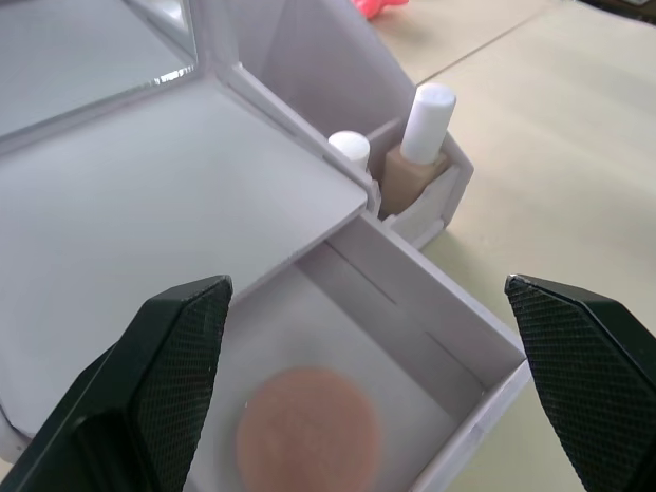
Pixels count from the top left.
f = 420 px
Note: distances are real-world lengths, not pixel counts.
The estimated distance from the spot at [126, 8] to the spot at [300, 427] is 24.8 cm.
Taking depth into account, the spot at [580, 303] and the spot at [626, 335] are 0.9 cm apart.
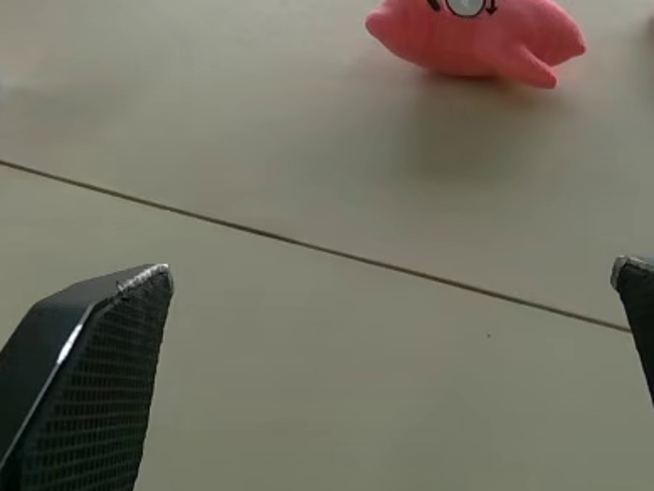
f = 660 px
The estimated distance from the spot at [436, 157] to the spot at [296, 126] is 6.7 cm.
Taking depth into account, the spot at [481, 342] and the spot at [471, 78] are 16.3 cm apart.
